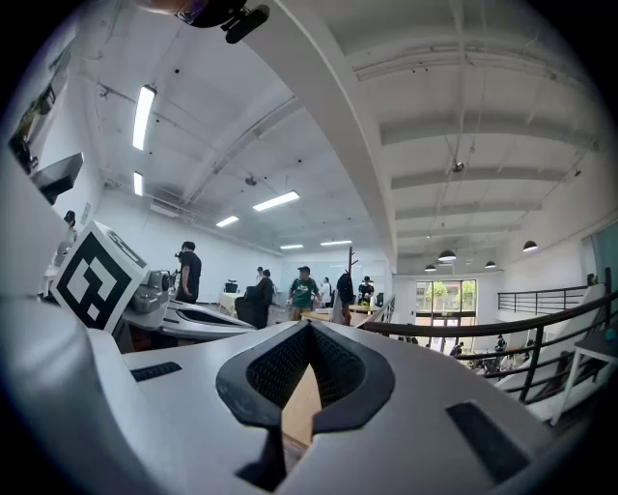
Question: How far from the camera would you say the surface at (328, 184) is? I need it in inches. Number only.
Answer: 128.1

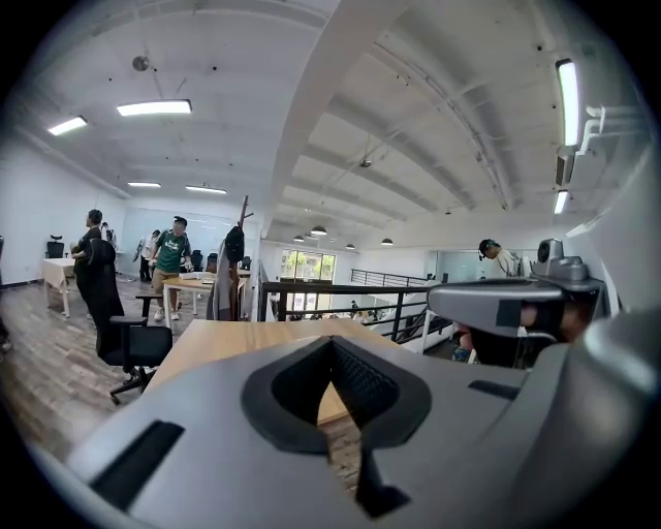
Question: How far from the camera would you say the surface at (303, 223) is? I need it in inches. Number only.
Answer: 253.3

